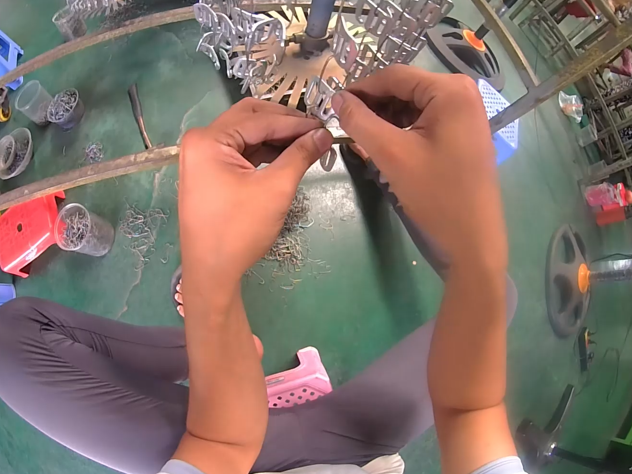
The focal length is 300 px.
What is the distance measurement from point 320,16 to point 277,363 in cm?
67.4

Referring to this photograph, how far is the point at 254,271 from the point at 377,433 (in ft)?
1.428

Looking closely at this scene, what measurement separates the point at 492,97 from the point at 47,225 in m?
1.346

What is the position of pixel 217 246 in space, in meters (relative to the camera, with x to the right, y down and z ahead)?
(-0.058, 0.005, 0.166)

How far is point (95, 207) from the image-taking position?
0.593 m

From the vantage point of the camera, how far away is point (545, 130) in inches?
42.30

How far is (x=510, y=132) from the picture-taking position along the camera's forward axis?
2.575 ft

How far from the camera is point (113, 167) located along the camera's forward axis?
48.0 centimetres

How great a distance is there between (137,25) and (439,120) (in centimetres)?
85.2

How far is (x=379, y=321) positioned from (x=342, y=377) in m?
0.169

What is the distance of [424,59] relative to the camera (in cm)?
93.3

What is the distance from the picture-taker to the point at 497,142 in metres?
0.784

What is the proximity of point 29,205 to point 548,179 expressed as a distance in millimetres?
1918

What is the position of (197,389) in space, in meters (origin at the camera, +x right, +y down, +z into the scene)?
(-0.107, 0.143, 0.233)

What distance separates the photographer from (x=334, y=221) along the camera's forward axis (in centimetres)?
73.7

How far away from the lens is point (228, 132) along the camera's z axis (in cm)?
16.2

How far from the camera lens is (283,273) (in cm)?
68.0

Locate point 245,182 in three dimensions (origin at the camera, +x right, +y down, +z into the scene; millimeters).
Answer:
(-41, -32, 166)
